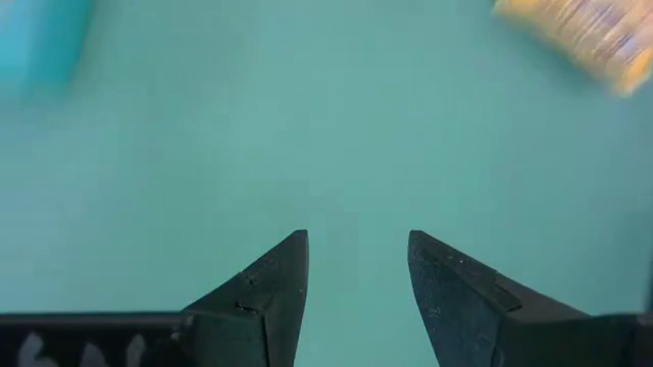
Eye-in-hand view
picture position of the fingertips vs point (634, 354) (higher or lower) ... higher
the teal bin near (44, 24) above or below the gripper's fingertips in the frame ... above
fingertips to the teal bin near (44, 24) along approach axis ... 3.6 inches
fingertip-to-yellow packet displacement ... right 8.2 inches, then up 3.3 inches, then forward 7.8 inches
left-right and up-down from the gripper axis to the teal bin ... left 6.3 inches, then up 3.0 inches
